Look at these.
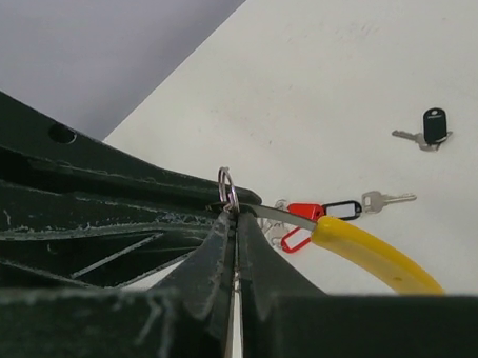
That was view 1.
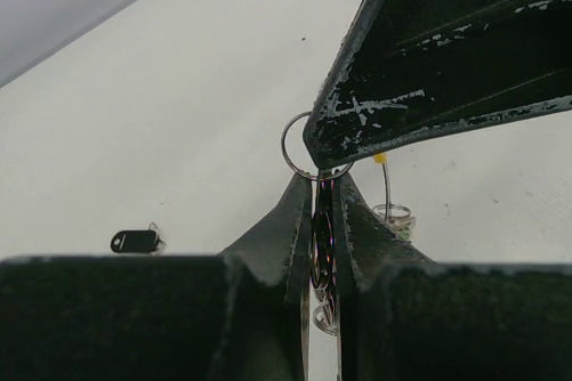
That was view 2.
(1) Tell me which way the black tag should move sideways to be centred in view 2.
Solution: right
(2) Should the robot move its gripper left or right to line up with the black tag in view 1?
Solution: right
